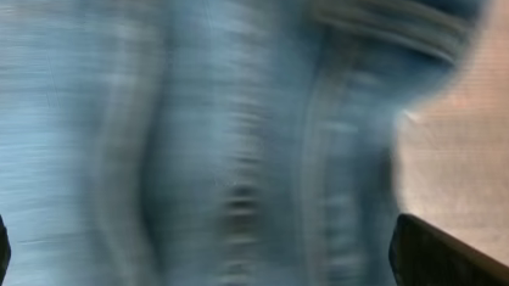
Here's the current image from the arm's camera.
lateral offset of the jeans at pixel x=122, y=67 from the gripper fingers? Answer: Something like 3.5 cm to the left.
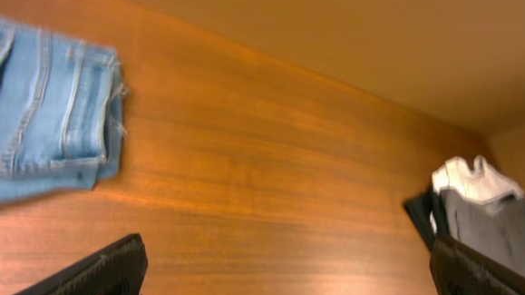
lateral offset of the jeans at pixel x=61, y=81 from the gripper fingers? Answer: Something like 28.2 cm to the left.
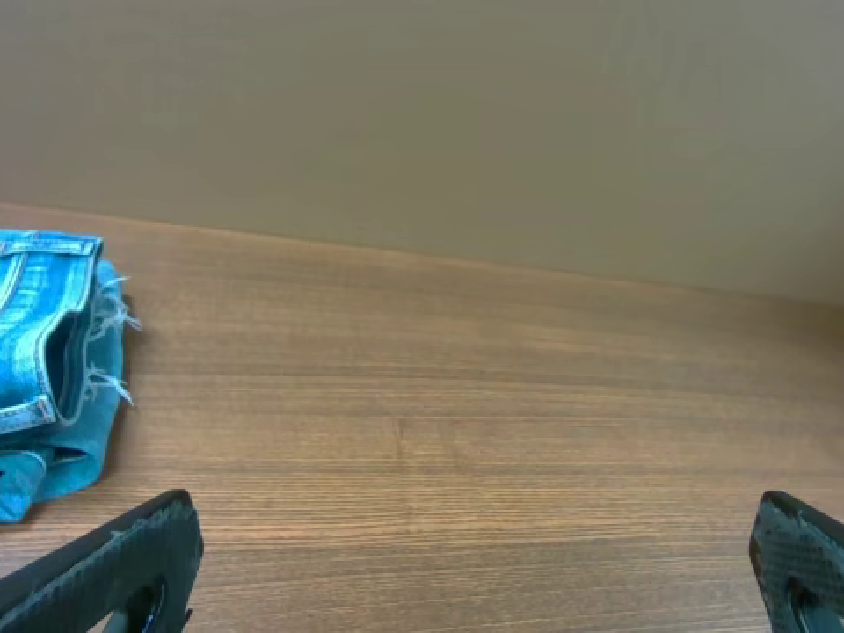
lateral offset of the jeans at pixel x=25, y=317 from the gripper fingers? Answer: Something like 23.7 cm to the left.
